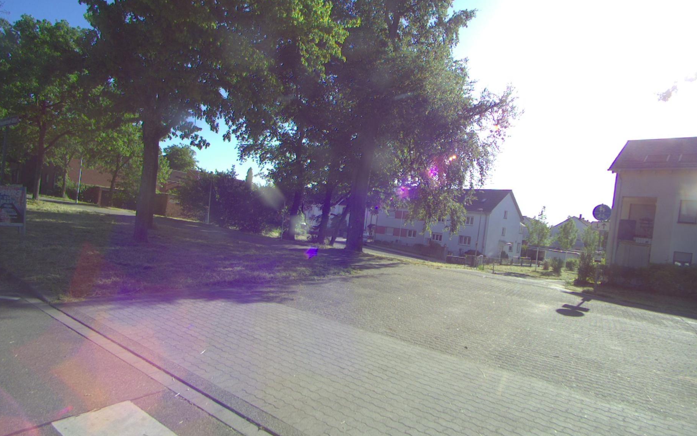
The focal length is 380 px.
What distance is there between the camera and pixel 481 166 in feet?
70.1

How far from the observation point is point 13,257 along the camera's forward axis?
6775 millimetres

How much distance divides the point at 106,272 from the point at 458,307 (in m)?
6.99

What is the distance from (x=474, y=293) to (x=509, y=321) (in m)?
3.16

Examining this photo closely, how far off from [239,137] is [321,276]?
12.8 feet

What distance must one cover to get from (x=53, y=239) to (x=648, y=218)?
28663 millimetres

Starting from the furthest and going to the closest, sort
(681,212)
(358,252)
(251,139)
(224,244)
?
(681,212), (358,252), (224,244), (251,139)

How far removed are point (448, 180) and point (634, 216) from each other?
14879 millimetres

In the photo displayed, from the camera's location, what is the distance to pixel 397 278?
1150 centimetres

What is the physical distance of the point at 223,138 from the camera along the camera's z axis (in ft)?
27.9

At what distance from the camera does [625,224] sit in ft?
76.3

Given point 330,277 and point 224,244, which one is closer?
point 330,277

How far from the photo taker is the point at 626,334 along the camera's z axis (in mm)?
7435

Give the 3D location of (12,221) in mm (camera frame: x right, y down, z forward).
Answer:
(-7746, 81, 8579)

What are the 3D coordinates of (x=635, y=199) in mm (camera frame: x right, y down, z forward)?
(18291, -1101, 24183)

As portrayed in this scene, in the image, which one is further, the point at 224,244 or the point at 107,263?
the point at 224,244

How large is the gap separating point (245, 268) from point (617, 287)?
21.5m

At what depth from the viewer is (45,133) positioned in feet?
73.1

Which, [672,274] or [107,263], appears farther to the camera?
[672,274]

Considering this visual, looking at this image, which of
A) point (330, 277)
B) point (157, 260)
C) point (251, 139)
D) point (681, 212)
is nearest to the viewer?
point (157, 260)

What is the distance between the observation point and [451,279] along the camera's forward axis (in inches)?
509

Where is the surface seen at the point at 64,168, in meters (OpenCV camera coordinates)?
(-29.84, -5.01, 39.40)

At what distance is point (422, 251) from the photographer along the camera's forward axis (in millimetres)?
44262
